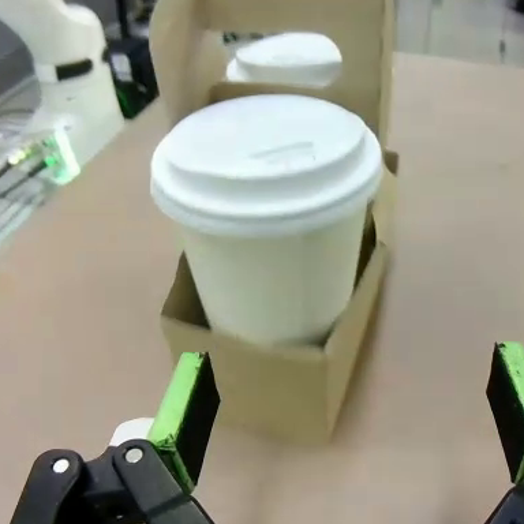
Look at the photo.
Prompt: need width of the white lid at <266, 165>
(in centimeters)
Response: About 8.5 cm, judging by the image.

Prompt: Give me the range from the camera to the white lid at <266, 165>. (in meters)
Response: That's 0.164 m.

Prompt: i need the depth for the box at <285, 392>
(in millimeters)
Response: I'd estimate 233 mm.

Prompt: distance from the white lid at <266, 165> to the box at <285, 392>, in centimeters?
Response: My estimate is 12.1 cm.

